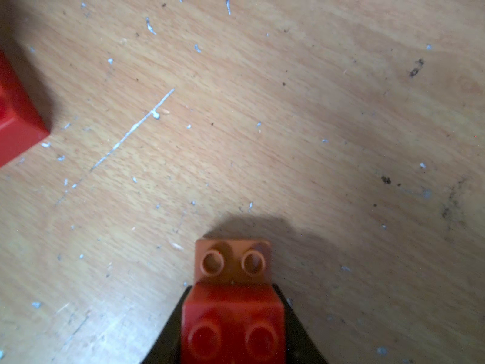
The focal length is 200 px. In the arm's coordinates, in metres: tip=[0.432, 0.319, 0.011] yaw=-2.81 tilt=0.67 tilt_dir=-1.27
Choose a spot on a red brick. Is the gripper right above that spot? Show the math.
Red brick: at (232, 328)
Where the gripper would land: (227, 296)
Offset right in the image ≈ 0.001 m
Offset up in the image ≈ 0.001 m
Image right, in the arm's axes = (cos(yaw), sin(yaw)) = (cos(-2.81), sin(-2.81)) = (-0.946, -0.326)
Image up, in the arm's axes = (-sin(yaw), cos(yaw)) = (0.326, -0.946)
Move = offset right · image right + offset up · image up = 0.001 · (-0.946, -0.326) + 0.001 · (0.326, -0.946) = (-0.001, -0.001) m
Target = tip + move = (0.432, 0.319) + (-0.001, -0.001) = (0.431, 0.318) m
Length of the move = √((-0.001)² + (-0.001)²) = 0.001 m
Lined up (within 0.02 m)? 0.001 < 0.02, so yes
